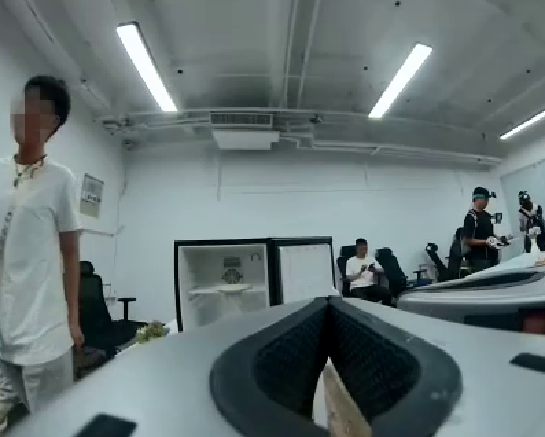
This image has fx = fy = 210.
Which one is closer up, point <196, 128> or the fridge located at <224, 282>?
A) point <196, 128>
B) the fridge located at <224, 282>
B) the fridge located at <224, 282>
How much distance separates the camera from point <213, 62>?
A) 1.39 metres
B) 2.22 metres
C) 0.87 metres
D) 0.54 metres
B) 2.22 metres
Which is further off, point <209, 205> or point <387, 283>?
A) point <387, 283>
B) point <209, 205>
B) point <209, 205>
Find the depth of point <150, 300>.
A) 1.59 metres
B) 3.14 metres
B) 3.14 metres
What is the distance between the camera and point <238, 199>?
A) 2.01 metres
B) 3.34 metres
B) 3.34 metres
